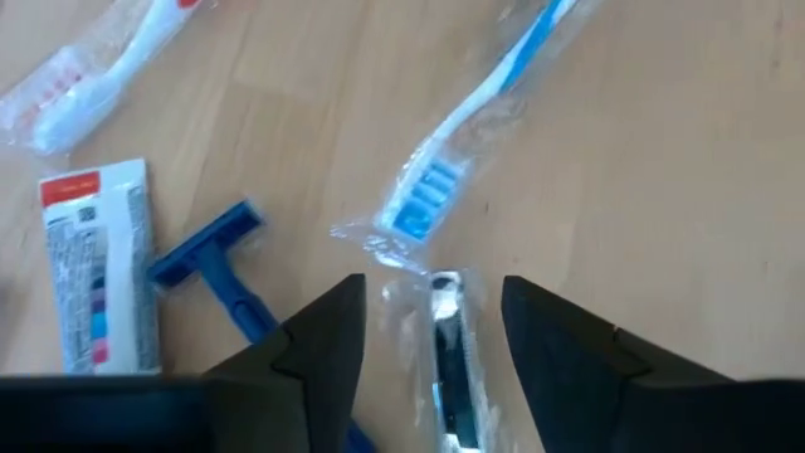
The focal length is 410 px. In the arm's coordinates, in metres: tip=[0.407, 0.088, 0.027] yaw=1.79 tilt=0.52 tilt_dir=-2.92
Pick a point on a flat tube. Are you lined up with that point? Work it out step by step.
Flat tube: at (96, 272)
Going straight down, the gripper lands at: (429, 293)
Gap right in the image ≈ -0.113 m
Gap up in the image ≈ 0.007 m
Image right, in the arm's axes = (cos(yaw), sin(yaw)) = (cos(1.79), sin(1.79)) = (-0.217, 0.976)
Image up, in the arm's axes = (-sin(yaw), cos(yaw)) = (-0.976, -0.217)
Move = gap right × image right + gap up × image up = -0.113 × (-0.217, 0.976) + 0.007 × (-0.976, -0.217) = (0.018, -0.112) m
Goal = tip + move = (0.407, 0.088) + (0.018, -0.112) = (0.425, -0.024) m
Length of the move = √(0.018² + (-0.112)²) = 0.113 m
Lined up (within 0.02 m)? 0.113 ≥ 0.02, so no
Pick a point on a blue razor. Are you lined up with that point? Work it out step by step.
Blue razor: at (216, 272)
Going straight down, the gripper lands at: (429, 293)
Gap right in the image ≈ -0.074 m
Gap up in the image ≈ 0.007 m
Image right, in the arm's axes = (cos(yaw), sin(yaw)) = (cos(1.79), sin(1.79)) = (-0.217, 0.976)
Image up, in the arm's axes = (-sin(yaw), cos(yaw)) = (-0.976, -0.217)
Move = gap right × image right + gap up × image up = -0.074 × (-0.217, 0.976) + 0.007 × (-0.976, -0.217) = (0.009, -0.074) m
Goal = tip + move = (0.407, 0.088) + (0.009, -0.074) = (0.416, 0.014) m
Length of the move = √(0.009² + (-0.074)²) = 0.075 m
Lined up (within 0.02 m)? 0.075 ≥ 0.02, so no
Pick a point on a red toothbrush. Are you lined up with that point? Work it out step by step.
Red toothbrush: at (76, 82)
Going straight down, the gripper lands at: (429, 293)
Gap right in the image ≈ -0.128 m
Gap up in the image ≈ 0.075 m
Image right, in the arm's axes = (cos(yaw), sin(yaw)) = (cos(1.79), sin(1.79)) = (-0.217, 0.976)
Image up, in the arm's axes = (-sin(yaw), cos(yaw)) = (-0.976, -0.217)
Move = gap right × image right + gap up × image up = -0.128 × (-0.217, 0.976) + 0.075 × (-0.976, -0.217) = (-0.045, -0.141) m
Goal = tip + move = (0.407, 0.088) + (-0.045, -0.141) = (0.362, -0.053) m
Length of the move = √((-0.045)² + (-0.141)²) = 0.148 m
Lined up (within 0.02 m)? 0.148 ≥ 0.02, so no
